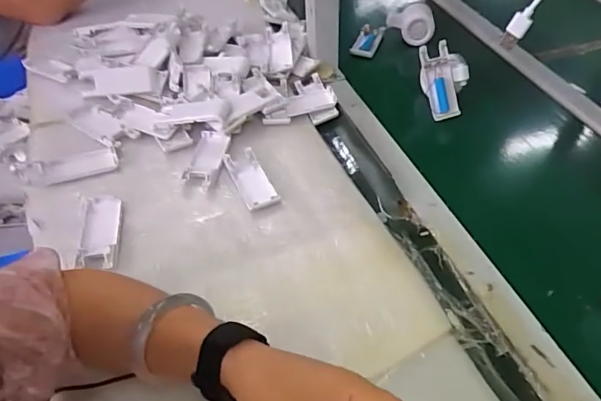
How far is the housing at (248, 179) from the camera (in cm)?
55.1
